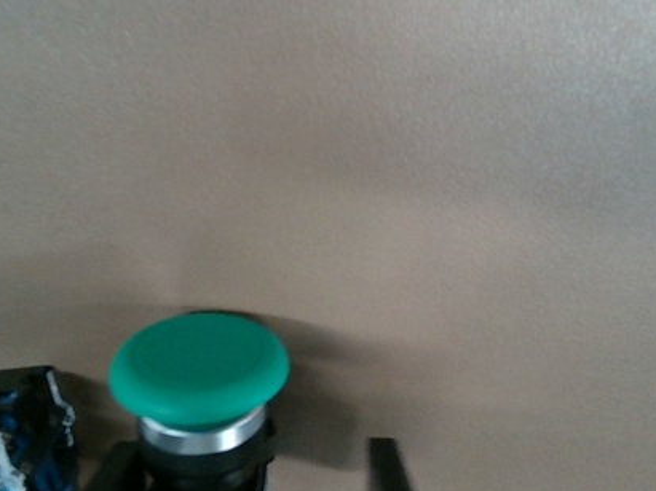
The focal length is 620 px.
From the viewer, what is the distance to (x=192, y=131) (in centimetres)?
13.5

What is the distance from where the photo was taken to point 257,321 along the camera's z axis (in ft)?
0.50

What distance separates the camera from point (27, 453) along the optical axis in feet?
0.47

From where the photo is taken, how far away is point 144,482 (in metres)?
0.15

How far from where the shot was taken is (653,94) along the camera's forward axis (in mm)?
133

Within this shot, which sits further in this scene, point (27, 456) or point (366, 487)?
point (366, 487)

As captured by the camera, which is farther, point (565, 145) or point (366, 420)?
point (366, 420)

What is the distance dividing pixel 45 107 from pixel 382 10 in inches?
2.99

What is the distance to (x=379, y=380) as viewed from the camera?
16.0 cm

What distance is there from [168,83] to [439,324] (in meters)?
0.09

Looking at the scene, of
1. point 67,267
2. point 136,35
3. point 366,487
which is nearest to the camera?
point 136,35

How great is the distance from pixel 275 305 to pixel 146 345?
0.03m

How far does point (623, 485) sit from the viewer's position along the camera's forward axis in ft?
0.56

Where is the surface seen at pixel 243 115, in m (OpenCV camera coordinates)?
(-0.019, -0.028, 0.134)

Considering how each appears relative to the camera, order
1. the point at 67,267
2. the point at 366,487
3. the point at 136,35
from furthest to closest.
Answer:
the point at 366,487 > the point at 67,267 > the point at 136,35

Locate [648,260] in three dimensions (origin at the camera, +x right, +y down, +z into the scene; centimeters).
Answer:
(7.5, 0.4, 14.7)

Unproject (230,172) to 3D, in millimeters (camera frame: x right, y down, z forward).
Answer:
(-22, -16, 139)

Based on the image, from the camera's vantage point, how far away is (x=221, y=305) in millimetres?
152

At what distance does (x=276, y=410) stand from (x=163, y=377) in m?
0.04

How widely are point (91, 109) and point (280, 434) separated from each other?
96 mm

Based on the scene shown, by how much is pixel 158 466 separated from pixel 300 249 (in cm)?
5.8

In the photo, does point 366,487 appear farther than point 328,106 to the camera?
Yes

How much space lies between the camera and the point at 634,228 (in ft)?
0.47
